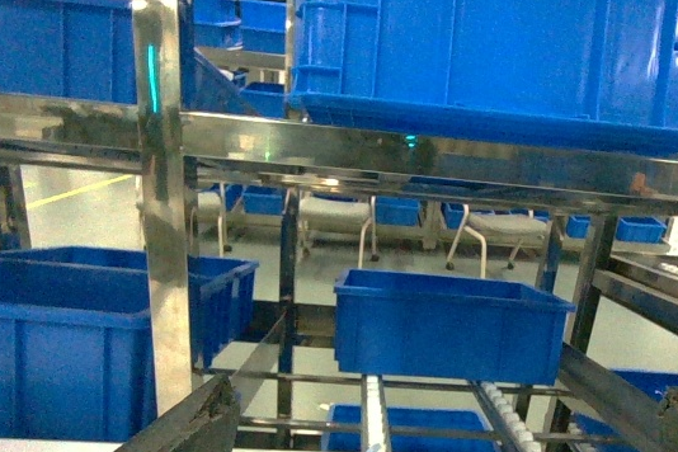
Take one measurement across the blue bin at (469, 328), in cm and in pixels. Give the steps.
Real span: about 44.6 cm
Edges: (336, 320), (561, 334)
Span in the image = sqrt((561 - 336)^2 + (334 - 320)^2) = 225 px
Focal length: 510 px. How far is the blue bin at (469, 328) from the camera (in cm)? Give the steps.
Distance from the camera = focal length * real span / span in the image = 510 * 44.6 / 225 = 101.1 cm
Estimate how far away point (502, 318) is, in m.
1.003
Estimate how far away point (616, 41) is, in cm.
45.0
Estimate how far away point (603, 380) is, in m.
0.984
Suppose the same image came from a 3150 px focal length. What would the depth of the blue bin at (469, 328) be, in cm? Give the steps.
Distance from the camera = focal length * real span / span in the image = 3150 * 44.6 / 225 = 624.4 cm
